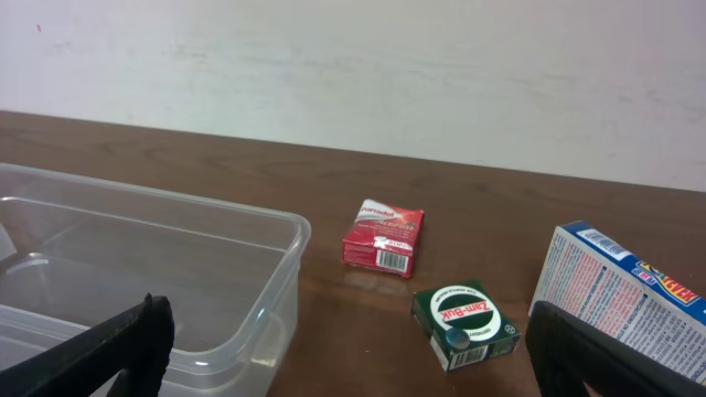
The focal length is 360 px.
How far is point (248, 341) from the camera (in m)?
0.183
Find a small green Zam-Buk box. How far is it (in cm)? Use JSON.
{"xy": [474, 335], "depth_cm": 26.9}
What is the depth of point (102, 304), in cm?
30.6
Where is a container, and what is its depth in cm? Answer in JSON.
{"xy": [106, 242], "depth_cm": 32.6}
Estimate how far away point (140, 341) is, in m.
0.081
